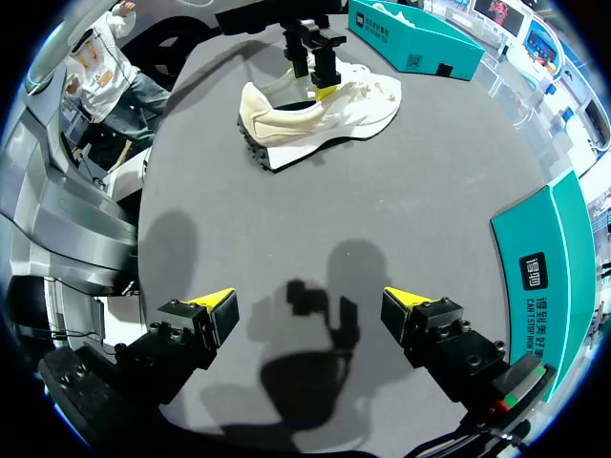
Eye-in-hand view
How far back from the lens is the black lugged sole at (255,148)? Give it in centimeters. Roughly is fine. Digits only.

28

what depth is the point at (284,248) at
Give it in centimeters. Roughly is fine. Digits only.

26

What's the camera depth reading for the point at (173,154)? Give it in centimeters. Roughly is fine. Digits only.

33

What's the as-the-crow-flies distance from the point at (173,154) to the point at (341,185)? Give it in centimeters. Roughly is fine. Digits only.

33

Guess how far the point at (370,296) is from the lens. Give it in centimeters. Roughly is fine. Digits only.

23

